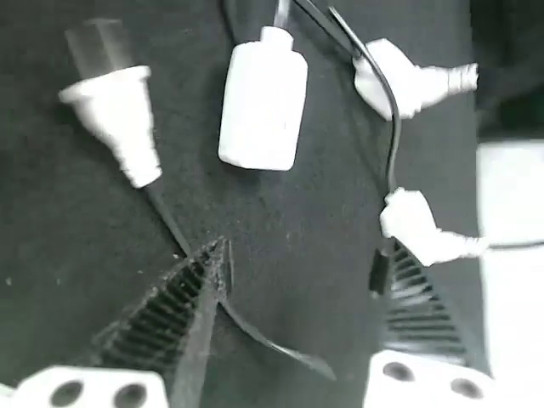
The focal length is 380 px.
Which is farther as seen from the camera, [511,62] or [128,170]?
[511,62]

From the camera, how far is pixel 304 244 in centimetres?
20.9

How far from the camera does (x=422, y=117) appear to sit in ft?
0.974

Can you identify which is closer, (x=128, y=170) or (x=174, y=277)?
(x=174, y=277)

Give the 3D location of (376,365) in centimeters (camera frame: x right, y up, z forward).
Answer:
(2.2, -3.4, 7.8)

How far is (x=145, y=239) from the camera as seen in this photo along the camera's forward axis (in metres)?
0.146

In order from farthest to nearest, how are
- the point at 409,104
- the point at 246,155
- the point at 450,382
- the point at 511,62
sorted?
the point at 511,62
the point at 409,104
the point at 246,155
the point at 450,382

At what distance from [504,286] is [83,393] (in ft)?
3.856

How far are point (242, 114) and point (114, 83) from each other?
5.0cm

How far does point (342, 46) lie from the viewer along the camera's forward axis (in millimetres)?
212

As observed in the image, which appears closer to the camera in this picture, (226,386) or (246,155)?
(246,155)

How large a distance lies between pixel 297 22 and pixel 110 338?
0.172m

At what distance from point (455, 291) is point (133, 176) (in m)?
0.324

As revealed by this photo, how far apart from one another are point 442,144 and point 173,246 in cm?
25.8

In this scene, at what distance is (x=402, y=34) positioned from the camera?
0.269m

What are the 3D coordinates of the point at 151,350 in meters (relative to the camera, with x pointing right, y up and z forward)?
(-0.025, -0.033, 0.084)

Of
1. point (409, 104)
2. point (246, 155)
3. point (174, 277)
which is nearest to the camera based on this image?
point (174, 277)

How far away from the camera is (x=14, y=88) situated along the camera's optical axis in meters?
0.115

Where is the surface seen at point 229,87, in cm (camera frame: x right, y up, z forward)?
(-1.5, 4.5, 15.7)

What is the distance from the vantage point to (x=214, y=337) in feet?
0.557

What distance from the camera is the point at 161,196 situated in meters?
0.150

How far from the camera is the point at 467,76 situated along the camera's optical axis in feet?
0.714

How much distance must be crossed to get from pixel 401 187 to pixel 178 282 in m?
0.214
